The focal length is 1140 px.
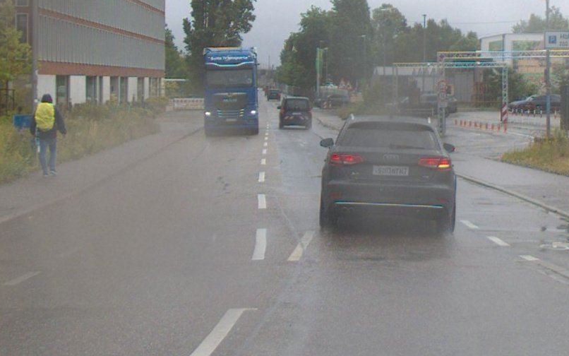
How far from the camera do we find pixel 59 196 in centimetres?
2029

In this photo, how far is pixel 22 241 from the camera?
1399 cm

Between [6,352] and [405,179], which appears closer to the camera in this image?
[6,352]

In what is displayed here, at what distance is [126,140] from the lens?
150 feet

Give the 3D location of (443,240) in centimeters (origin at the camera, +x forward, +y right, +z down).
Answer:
(1353, 190, 71)

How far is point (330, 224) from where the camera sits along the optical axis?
13813mm

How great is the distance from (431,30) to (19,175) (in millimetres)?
11631

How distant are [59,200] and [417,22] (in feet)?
44.4

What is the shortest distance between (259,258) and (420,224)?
2949mm

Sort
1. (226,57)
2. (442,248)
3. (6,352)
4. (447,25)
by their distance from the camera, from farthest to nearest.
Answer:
(226,57) > (447,25) > (442,248) > (6,352)

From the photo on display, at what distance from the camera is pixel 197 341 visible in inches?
294

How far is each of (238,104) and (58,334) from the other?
4626 cm

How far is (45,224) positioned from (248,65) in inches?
1501

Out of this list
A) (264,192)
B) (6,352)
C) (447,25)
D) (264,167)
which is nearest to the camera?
(6,352)

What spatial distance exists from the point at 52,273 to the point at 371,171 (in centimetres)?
412

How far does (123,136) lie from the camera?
4509cm

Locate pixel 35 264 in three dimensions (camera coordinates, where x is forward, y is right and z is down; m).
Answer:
(11.47, -2.41, 0.80)

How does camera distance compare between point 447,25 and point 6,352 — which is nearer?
point 6,352

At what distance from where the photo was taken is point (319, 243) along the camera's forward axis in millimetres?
13590

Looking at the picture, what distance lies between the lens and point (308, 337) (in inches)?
296

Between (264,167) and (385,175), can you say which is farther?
(264,167)

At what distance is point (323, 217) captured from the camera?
45.1ft

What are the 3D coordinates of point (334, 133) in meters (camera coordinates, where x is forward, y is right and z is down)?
(13.95, 0.62, -0.51)
